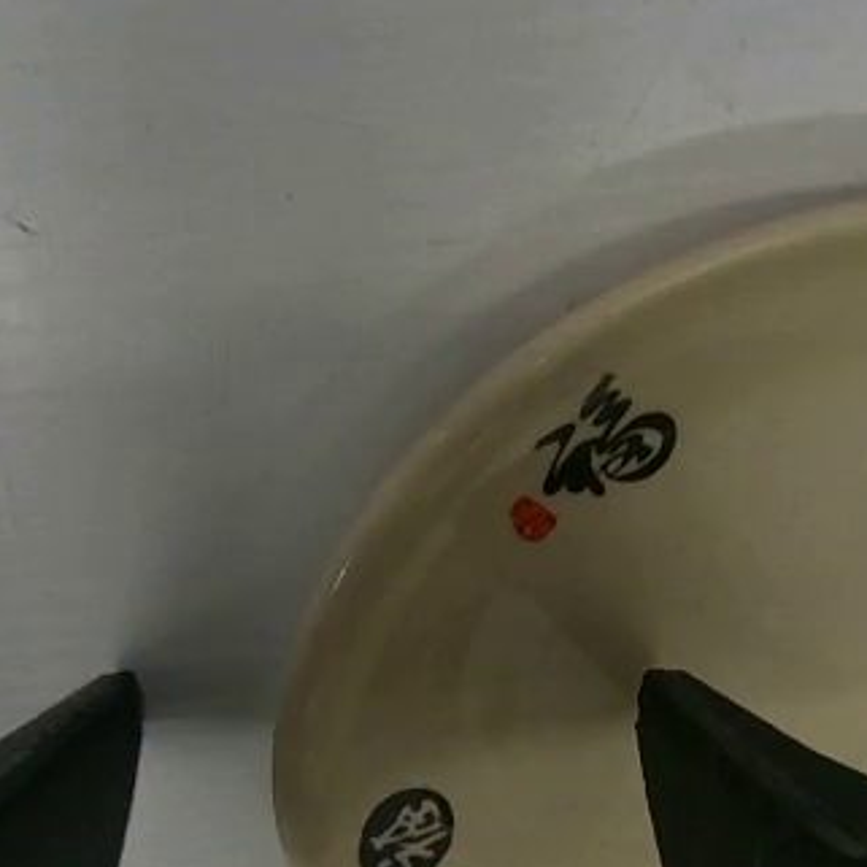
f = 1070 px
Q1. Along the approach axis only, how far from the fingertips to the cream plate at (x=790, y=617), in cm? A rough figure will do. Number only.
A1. 1

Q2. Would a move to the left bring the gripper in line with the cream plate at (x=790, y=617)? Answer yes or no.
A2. no

